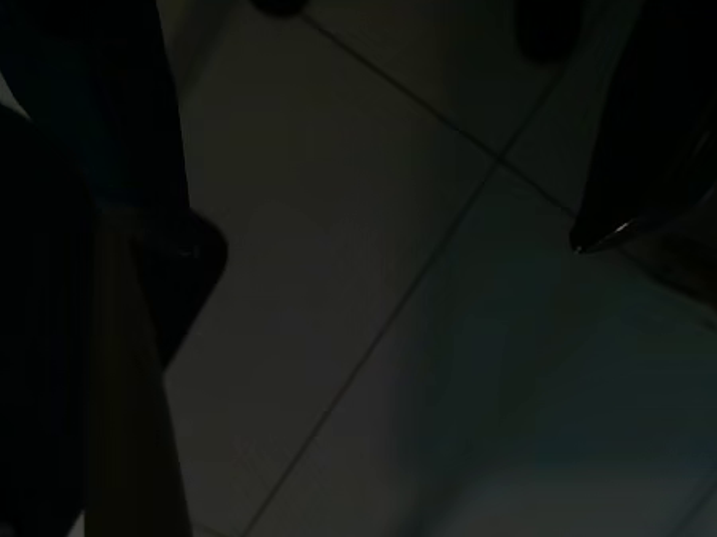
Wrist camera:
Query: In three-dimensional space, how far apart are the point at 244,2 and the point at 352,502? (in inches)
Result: About 24.3 inches, straight-line.
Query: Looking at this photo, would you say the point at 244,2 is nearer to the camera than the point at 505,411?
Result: yes
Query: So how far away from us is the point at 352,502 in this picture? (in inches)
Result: It's 32.8 inches away.
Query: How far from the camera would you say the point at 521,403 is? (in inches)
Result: It's roughly 32.8 inches from the lens.
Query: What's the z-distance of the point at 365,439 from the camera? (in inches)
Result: It's about 31.9 inches away.
